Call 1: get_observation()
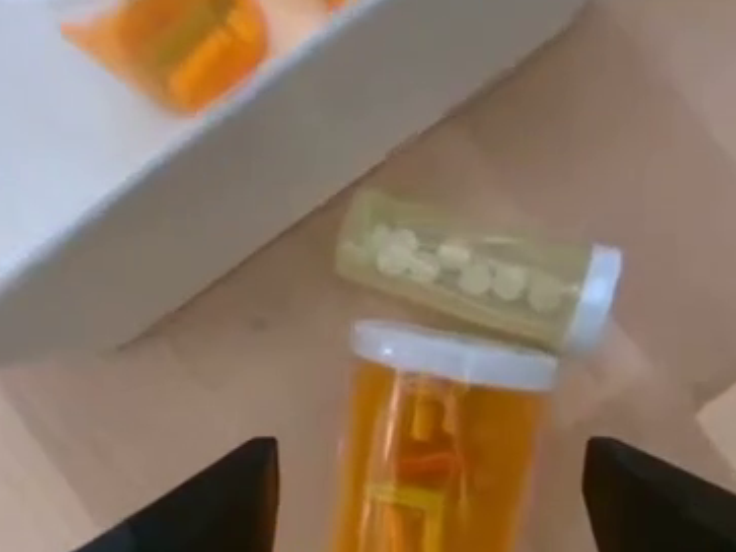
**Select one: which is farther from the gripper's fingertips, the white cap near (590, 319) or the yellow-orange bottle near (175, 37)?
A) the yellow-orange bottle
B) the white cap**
A) the yellow-orange bottle

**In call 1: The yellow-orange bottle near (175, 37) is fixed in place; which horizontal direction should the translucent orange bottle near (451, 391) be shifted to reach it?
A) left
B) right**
A) left

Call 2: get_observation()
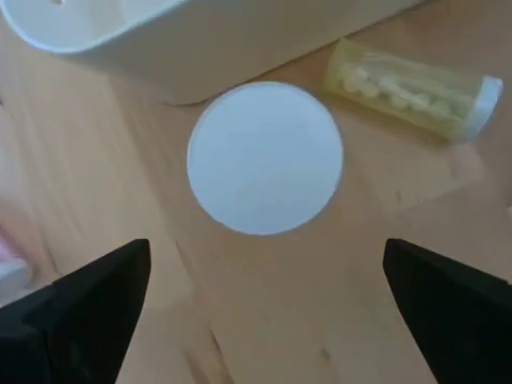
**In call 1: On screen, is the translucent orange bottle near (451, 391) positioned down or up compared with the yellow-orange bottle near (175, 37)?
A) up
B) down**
B) down

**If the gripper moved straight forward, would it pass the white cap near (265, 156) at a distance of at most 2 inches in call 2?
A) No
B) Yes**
B) Yes

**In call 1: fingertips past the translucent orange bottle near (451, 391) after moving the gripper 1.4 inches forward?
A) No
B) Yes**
B) Yes

